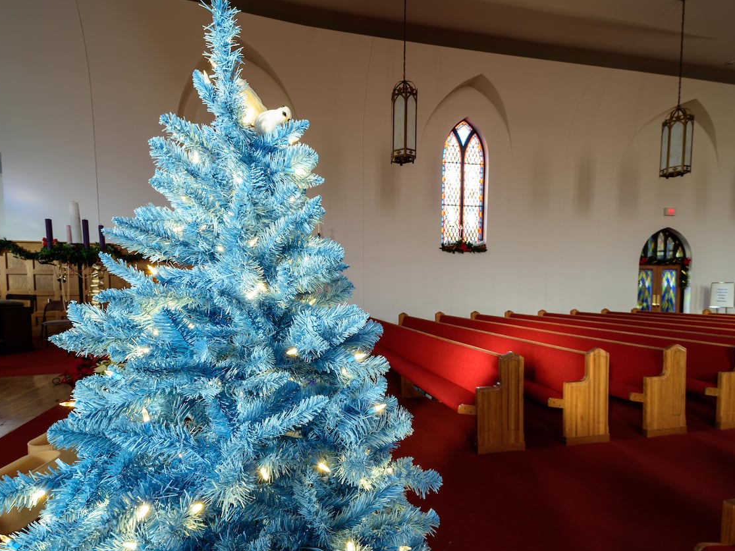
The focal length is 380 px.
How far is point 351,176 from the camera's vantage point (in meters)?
7.61

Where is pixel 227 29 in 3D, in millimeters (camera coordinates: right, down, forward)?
(-328, -567, 902)

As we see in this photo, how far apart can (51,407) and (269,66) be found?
21.4ft

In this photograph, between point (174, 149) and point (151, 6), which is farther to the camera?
point (151, 6)

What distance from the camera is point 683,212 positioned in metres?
9.98

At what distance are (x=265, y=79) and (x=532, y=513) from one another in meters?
7.59

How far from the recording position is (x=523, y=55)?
8.66 metres

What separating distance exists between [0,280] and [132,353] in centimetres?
663

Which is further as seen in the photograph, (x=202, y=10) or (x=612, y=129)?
(x=612, y=129)

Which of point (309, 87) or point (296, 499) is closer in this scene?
point (296, 499)

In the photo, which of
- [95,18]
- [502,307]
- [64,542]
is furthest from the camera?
[502,307]

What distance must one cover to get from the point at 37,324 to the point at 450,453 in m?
6.12

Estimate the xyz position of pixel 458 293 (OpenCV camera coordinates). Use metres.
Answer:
(1.91, 0.42, 8.32)

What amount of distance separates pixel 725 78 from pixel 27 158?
14.9 m

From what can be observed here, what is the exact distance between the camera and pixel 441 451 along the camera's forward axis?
9.63 ft

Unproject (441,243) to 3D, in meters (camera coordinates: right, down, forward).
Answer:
(1.53, -0.64, 8.26)

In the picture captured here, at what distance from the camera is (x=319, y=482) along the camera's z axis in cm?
87

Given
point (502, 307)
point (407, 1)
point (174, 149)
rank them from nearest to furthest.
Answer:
point (174, 149) → point (407, 1) → point (502, 307)

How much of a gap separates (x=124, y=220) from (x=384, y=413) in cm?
78

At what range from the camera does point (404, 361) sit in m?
4.37

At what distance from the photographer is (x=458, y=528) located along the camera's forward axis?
6.58 ft

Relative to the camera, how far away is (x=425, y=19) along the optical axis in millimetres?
7713

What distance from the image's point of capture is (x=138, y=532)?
72 centimetres
